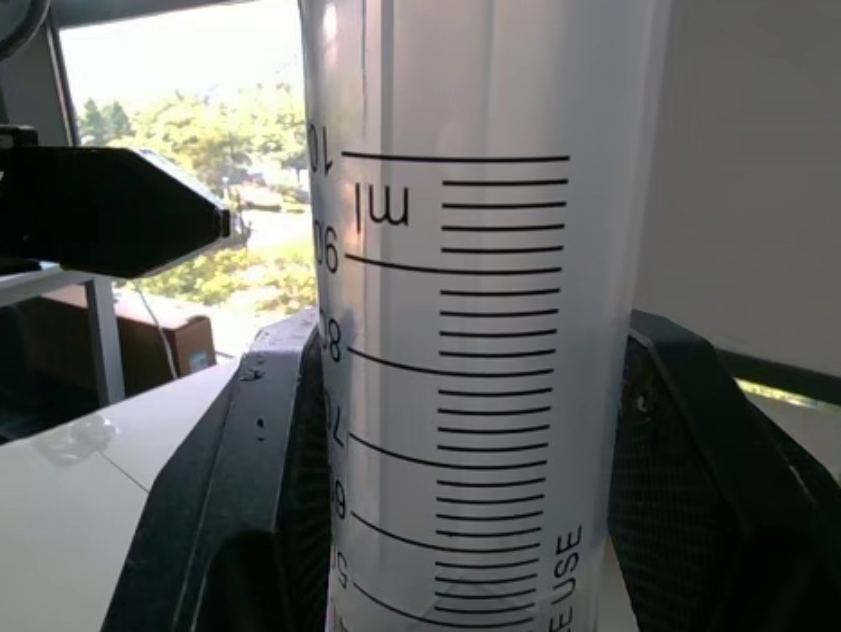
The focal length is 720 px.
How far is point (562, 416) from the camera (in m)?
0.07
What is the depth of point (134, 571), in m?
0.06
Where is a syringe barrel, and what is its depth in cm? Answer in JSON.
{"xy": [488, 2], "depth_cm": 5.7}
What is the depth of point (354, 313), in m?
0.07
